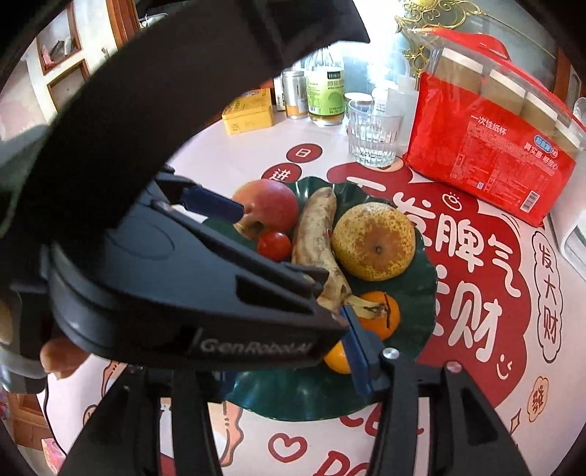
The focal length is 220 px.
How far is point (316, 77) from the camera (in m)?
0.308
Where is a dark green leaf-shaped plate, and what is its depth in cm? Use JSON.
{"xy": [314, 392], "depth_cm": 13.9}
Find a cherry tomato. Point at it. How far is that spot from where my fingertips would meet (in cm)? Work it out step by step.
Where the fingertips would meet: pixel (295, 313), depth ≈ 12.9 cm
Cherry tomato: pixel (273, 245), depth ≈ 18.7 cm
Forward = object depth - fingertip depth = 18.7 - 12.9 = 5.8 cm
Right of the fingertips ≈ -1.8 cm
Down from the fingertips ≈ -4.2 cm
Straight-line distance = √(forward² + right² + down²) = √(5.8² + (-1.8)² + (-4.2)²) = 7.4 cm
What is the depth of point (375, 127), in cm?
25.4
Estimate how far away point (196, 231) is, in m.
0.066
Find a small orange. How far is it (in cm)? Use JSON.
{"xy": [383, 326], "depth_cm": 14.6}
